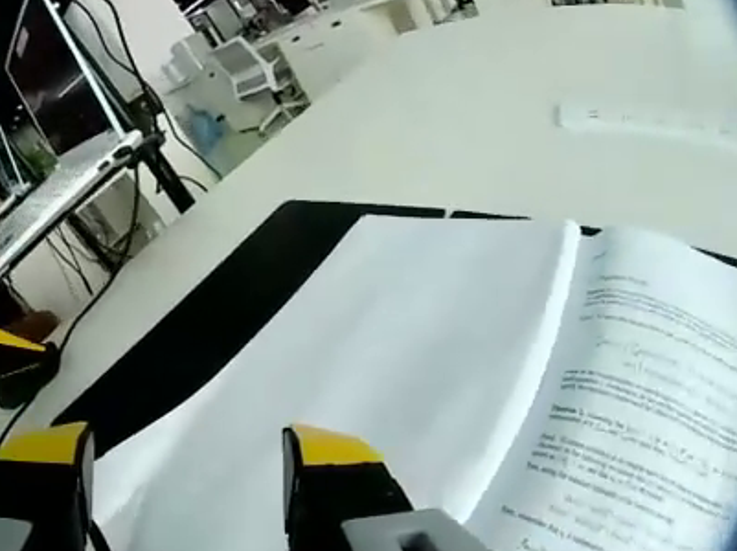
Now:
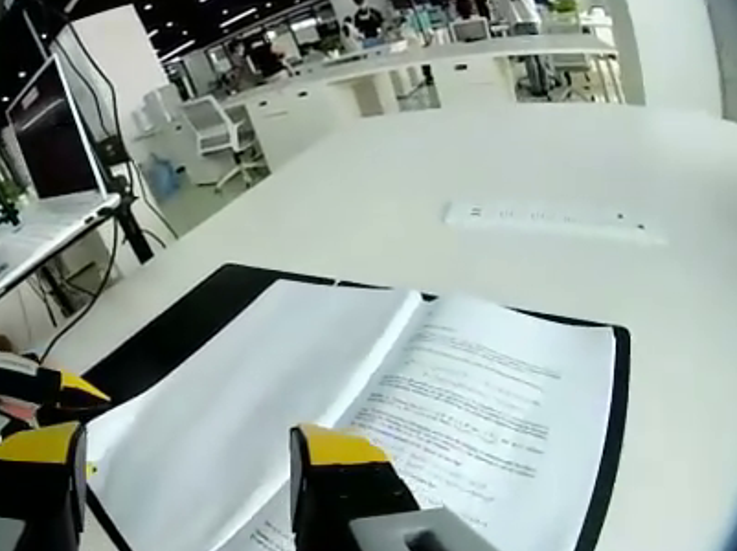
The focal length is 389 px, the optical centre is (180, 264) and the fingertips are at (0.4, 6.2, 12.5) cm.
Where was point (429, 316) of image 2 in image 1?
[601, 262]
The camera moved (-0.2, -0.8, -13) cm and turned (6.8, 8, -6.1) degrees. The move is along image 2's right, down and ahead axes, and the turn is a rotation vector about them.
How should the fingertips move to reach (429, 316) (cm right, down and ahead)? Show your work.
Same point in image 1: (601, 262)
Lens distortion: too large to triangulate
Estimated depth ≈ 26.1 cm
Right of the camera ≈ 19.7 cm
Down from the camera ≈ 4.1 cm
Offset = (right, down, depth) - fingertips = (19.7, 4.1, 26.1) - (0.4, 6.2, 12.5) = (19.3, -2.1, 13.6) cm
Between the fingers? no
